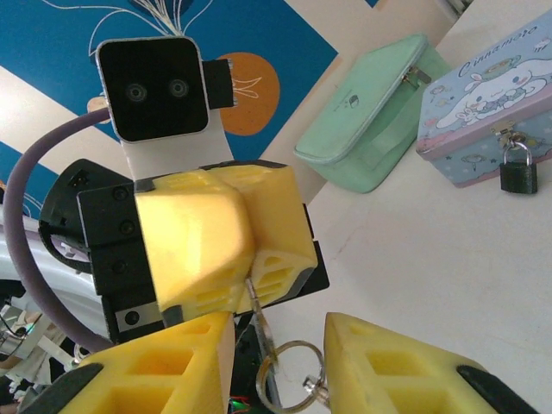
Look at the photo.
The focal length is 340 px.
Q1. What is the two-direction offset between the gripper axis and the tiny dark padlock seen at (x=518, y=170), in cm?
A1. right 23.2 centimetres, down 4.2 centimetres

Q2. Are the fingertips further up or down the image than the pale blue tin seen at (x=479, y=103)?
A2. down

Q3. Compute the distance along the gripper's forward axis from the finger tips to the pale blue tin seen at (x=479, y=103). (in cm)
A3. 29.3 centimetres

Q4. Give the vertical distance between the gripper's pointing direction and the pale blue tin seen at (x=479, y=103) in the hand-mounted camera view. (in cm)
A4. up 1.1 centimetres

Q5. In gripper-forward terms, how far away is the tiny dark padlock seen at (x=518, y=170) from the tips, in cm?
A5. 23.9 centimetres

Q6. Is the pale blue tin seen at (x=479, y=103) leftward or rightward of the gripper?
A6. right

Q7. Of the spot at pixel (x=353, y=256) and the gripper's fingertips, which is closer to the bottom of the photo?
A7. the gripper's fingertips

